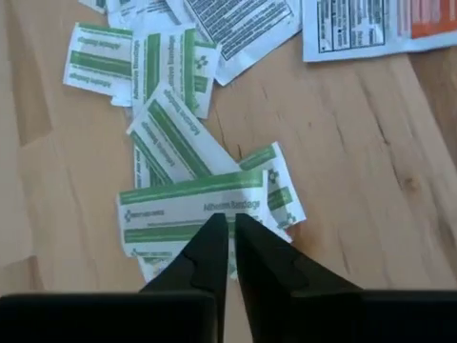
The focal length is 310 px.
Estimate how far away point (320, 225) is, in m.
0.126
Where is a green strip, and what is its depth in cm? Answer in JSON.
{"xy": [240, 180], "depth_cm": 13.7}
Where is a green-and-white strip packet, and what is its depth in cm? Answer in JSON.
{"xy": [266, 160], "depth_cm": 13.5}
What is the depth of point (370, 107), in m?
0.119
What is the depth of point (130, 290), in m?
0.164
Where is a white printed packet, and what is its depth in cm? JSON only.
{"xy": [356, 29], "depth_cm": 12.0}
